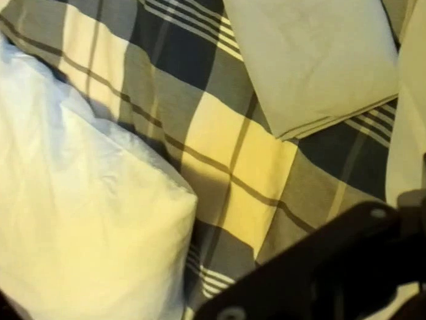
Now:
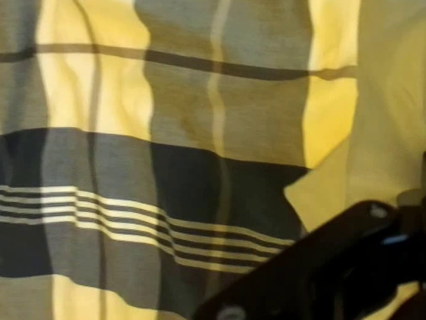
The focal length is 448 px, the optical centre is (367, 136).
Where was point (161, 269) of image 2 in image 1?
[135, 14]
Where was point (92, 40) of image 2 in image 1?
out of view
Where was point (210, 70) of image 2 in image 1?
out of view
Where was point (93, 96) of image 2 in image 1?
out of view
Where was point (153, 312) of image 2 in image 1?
[125, 42]
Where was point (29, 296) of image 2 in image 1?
[48, 15]
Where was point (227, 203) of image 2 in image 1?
out of view
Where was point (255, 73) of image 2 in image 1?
out of view
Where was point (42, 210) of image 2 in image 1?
out of view
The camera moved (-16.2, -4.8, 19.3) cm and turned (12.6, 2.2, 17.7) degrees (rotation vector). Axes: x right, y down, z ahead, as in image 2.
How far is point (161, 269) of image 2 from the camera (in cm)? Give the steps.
Same point in image 1: (135, 14)
Lens distortion: small
Corrected for the turn = (135, 14) rotated by (-12.6, -2.2, -17.7) degrees = (106, 191)
Disparity in y = 191 - 269 = -78 px
Pixels from centre = 191 - 136 = 55 px
Depth = (focal length × move down - pixels from centre × move ahead) / disparity = (448 × (-4.8) - 55 × 19.3) / (-78) = (-2150.4 - 1061.5) / (-78) = -3211.9 / (-78) = 41.2 cm
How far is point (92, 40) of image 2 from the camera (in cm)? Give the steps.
Same point in image 1: out of view, so can't triangulate
Estimated depth ≈ 41.6 cm
